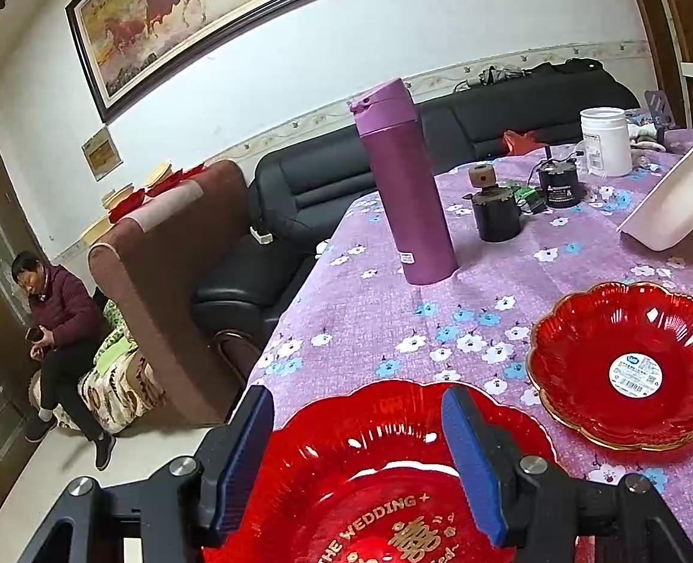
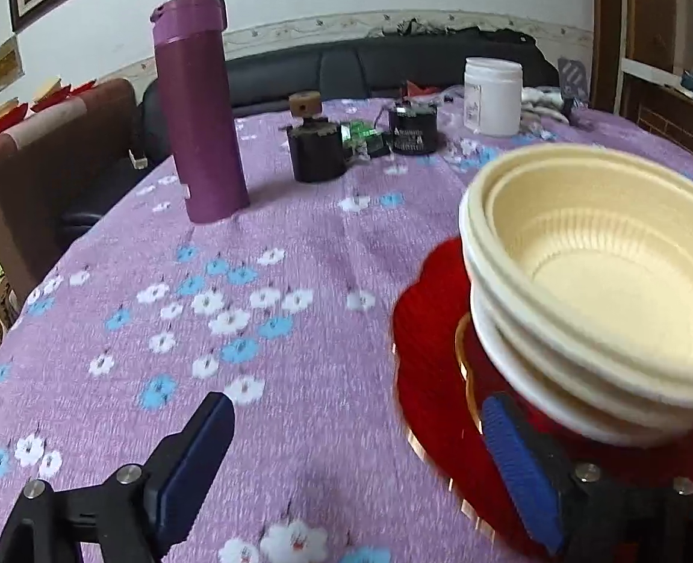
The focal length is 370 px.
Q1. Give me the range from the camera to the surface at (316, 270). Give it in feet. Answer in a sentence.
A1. That's 0.8 feet.

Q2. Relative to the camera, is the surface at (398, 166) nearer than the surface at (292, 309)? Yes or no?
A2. no

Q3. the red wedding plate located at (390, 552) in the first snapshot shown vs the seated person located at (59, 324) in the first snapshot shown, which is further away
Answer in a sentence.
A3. The seated person is deeper.

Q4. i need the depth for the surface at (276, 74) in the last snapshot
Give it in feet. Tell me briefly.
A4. Around 4.3 feet.

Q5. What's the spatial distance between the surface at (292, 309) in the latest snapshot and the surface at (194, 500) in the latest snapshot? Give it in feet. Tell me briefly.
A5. Just about 0.5 feet.

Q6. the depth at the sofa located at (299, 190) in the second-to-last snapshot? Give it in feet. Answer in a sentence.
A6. Its depth is about 5.4 feet.

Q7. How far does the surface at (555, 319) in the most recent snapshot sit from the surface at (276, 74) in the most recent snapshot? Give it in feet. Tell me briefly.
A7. Looks like 5.0 feet.

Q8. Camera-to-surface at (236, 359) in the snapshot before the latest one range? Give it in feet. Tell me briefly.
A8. Roughly 4.8 feet.

